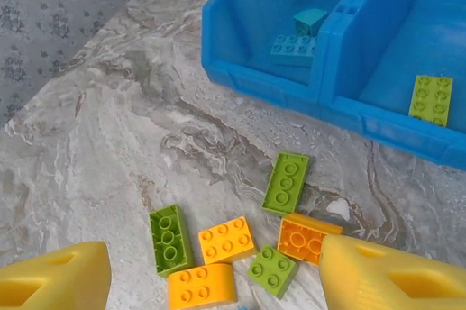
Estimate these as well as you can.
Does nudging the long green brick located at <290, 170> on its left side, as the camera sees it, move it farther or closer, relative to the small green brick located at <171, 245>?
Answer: farther
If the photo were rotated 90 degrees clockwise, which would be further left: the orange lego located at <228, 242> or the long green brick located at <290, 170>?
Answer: the orange lego
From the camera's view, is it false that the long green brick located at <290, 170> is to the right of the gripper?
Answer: no
